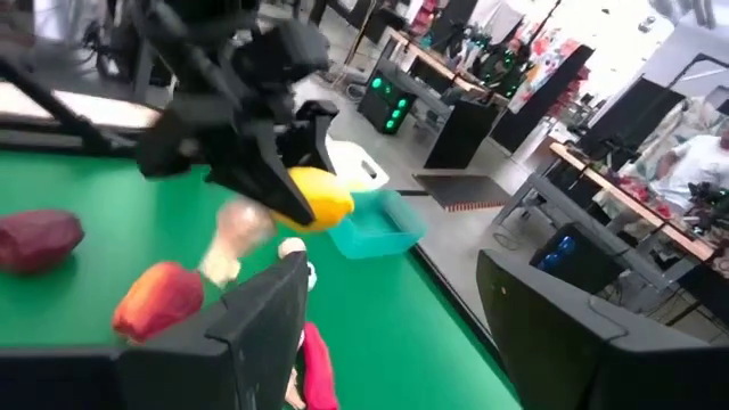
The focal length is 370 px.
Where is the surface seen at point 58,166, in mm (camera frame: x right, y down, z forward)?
(-447, -54, 538)

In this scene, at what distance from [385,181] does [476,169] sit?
11.441 ft

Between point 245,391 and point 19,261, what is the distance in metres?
0.440

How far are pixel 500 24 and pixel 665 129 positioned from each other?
1.879m

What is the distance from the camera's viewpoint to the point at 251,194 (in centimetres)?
27.1

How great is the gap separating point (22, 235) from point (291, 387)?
31.9cm

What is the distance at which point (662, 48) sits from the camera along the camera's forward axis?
3.798 metres

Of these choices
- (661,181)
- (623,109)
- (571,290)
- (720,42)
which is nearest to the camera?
(571,290)

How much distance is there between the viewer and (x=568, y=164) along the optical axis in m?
2.861

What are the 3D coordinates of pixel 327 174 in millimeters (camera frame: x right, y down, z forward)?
(-28, -23, 300)

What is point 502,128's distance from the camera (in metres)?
4.484

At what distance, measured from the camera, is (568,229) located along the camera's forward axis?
2.650 m

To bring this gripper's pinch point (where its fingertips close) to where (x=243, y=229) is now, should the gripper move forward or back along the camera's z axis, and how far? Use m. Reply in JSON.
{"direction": "forward", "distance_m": 0.169}

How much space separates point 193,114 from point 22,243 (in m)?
0.290

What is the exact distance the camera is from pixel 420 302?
25.67 inches

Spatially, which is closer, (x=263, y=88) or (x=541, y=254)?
(x=263, y=88)

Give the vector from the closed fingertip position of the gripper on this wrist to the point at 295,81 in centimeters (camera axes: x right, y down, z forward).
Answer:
(-6.1, -11.2, 17.3)

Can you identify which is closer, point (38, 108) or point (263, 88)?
point (263, 88)

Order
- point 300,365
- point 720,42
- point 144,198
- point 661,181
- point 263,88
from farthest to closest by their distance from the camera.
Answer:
point 720,42 → point 661,181 → point 144,198 → point 300,365 → point 263,88

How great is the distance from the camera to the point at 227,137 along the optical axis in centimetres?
24.2

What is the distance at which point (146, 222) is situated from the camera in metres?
0.527

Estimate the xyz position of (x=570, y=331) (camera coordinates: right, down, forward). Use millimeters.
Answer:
(41, 25, 71)

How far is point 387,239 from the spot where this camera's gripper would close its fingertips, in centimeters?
56.6

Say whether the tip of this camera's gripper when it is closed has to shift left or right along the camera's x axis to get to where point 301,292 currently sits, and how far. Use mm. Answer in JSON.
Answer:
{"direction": "left", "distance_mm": 26}

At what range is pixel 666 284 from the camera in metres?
2.467

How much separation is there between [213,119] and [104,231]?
1.210 feet

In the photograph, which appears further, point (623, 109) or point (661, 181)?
point (623, 109)
